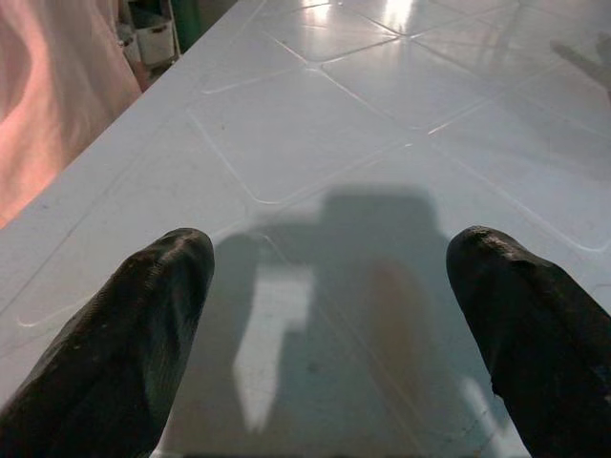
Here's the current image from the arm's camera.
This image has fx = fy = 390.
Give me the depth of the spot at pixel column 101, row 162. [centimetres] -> ~17.7 cm
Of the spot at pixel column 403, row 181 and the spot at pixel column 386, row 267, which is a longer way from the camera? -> The spot at pixel column 403, row 181
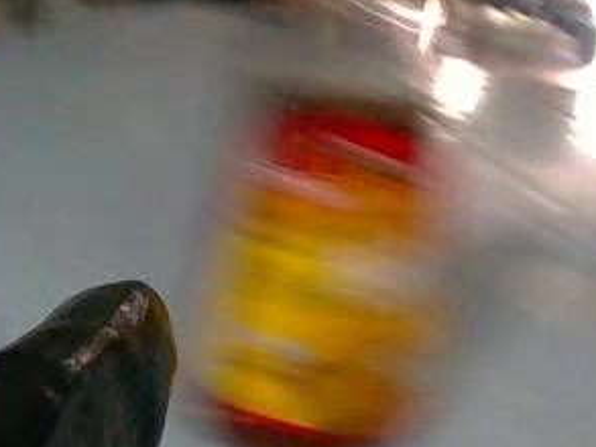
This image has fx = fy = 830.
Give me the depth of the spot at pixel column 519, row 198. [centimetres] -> ~42.6 cm
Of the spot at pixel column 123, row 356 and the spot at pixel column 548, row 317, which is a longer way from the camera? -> The spot at pixel column 548, row 317
